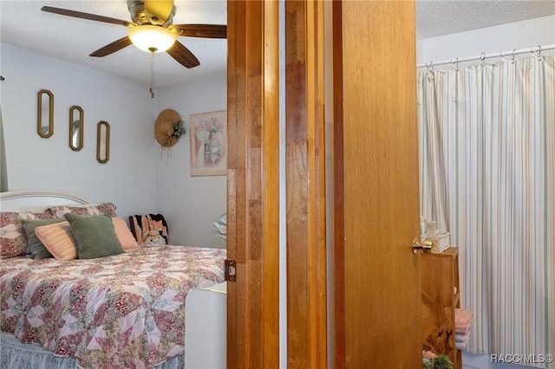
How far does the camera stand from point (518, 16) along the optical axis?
2643 millimetres

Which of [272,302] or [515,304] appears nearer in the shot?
[272,302]

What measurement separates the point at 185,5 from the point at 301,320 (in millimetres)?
2264

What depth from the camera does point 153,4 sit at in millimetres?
2355

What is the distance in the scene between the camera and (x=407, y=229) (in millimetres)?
1559

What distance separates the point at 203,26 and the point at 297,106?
1640 mm

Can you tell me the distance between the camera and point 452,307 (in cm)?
206

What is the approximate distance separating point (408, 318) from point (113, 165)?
11.6ft

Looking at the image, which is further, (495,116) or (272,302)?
(495,116)

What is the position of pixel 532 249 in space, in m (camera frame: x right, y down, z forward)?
(1.55, 0.39, 2.50)

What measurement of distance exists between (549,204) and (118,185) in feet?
12.3

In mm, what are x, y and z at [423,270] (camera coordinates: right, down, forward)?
(764, 451, 2154)

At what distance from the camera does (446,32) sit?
2.90 meters

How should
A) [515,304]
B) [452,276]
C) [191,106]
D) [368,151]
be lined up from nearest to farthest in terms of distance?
[368,151] < [452,276] < [515,304] < [191,106]

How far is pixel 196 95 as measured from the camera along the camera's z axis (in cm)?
444

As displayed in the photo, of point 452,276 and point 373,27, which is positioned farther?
point 452,276

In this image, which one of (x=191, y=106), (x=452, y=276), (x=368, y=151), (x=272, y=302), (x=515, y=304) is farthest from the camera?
(x=191, y=106)

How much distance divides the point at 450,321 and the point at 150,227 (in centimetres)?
315

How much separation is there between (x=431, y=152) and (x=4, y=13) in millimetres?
3011

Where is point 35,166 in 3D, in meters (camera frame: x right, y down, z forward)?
(-2.09, -0.15, 3.55)

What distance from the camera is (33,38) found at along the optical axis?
126 inches

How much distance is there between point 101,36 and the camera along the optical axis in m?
3.16

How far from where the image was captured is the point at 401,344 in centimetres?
146
